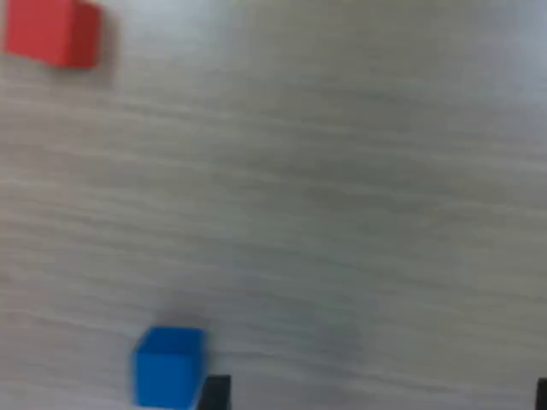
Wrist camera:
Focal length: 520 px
- the point at [93, 373]-the point at [356, 198] closer to camera: The point at [356, 198].
- depth at the point at [368, 235]: 222 millimetres.
- spatial distance the point at [464, 282] to the point at [34, 185]: 191 millimetres.
- range to the point at [34, 185]: 232 millimetres.
- range to the point at [183, 199]: 227 millimetres.
